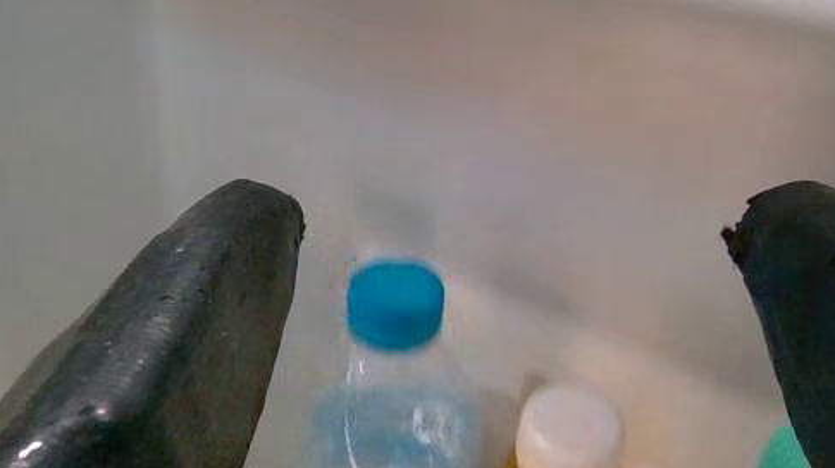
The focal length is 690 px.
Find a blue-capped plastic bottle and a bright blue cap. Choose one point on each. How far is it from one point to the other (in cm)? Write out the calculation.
Blue-capped plastic bottle: at (395, 436), depth ~ 20.3 cm
Bright blue cap: at (395, 298), depth ~ 18.9 cm
Gap in the image plane ~ 4.3 cm
Depth gap = 20.3 - 18.9 = 1.4 cm
Distance = sqrt(gap in the image plane**2 + depth gap**2) = sqrt(4.3**2 + 1.4**2) = 4.5 cm
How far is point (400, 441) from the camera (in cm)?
20.3
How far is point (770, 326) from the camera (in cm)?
9.5
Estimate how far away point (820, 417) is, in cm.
8.2
